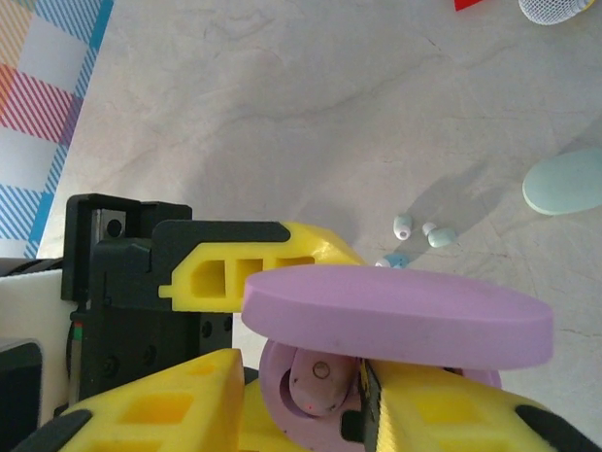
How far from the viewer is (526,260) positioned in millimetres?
293

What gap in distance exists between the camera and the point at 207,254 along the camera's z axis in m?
0.10

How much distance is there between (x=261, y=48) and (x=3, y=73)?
40.6cm

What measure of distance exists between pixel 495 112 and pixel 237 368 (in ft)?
1.04

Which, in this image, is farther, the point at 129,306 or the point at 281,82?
the point at 281,82

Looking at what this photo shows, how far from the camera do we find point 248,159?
16.87 inches

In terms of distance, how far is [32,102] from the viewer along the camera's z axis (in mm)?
589

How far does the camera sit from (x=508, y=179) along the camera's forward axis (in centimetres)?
30.6

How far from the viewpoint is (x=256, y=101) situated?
434 millimetres

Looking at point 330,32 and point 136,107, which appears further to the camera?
point 136,107

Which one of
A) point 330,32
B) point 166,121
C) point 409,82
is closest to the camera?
point 409,82

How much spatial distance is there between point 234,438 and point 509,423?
5.5 cm

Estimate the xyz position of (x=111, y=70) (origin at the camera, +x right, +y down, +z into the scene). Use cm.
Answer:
(-29.0, -23.7, 57.1)

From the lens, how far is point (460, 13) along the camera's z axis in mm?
340

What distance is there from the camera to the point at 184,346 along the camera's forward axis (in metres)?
0.14

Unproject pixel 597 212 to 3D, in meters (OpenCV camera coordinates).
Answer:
(0.214, -0.010, 0.276)

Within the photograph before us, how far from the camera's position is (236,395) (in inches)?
3.36

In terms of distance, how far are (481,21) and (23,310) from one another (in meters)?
0.38

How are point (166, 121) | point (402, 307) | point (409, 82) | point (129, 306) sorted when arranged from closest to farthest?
point (402, 307) < point (129, 306) < point (409, 82) < point (166, 121)

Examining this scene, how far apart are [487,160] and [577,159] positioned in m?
0.06

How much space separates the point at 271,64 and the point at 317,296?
415 millimetres

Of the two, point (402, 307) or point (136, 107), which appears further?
point (136, 107)

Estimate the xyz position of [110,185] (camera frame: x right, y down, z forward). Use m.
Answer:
(-0.273, -0.058, 0.537)
